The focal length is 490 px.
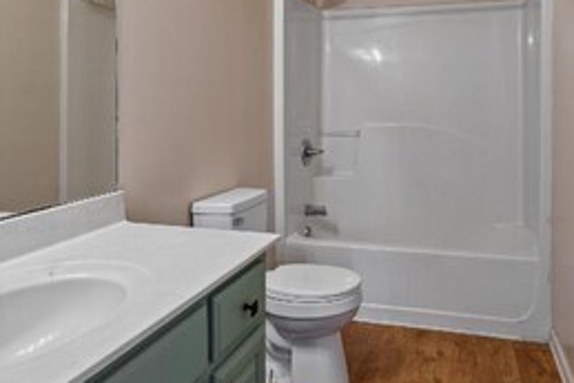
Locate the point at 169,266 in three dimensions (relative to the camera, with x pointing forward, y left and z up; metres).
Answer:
(1.20, 0.25, -0.15)

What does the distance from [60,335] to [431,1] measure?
2.64 metres

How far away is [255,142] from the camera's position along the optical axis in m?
2.44

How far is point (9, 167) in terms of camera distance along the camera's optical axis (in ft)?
4.20

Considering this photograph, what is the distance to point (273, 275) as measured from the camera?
2.12 meters

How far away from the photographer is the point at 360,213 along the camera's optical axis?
323cm

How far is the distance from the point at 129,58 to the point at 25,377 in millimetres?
1005

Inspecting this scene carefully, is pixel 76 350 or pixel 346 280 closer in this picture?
pixel 76 350

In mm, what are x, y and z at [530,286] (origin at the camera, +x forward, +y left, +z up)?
(2389, -1210, -442)

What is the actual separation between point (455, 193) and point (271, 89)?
1.35m

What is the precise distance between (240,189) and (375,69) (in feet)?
4.62

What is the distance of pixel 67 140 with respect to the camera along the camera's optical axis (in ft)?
4.56

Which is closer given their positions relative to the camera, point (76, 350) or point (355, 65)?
point (76, 350)

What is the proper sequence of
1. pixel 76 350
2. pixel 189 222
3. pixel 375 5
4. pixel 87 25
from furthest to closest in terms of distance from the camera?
pixel 375 5
pixel 189 222
pixel 87 25
pixel 76 350

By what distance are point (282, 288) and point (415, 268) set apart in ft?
3.02

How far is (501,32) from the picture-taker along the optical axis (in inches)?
108

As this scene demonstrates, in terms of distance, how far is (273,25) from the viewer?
2497 millimetres

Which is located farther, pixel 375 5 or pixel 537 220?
pixel 375 5

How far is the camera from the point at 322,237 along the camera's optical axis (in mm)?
3099

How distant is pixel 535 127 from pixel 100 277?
2242mm

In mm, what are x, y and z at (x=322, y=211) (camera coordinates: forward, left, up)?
(3073, -250, -86)

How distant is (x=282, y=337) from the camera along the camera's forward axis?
2083 mm

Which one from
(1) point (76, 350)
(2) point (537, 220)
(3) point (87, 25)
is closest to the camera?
(1) point (76, 350)
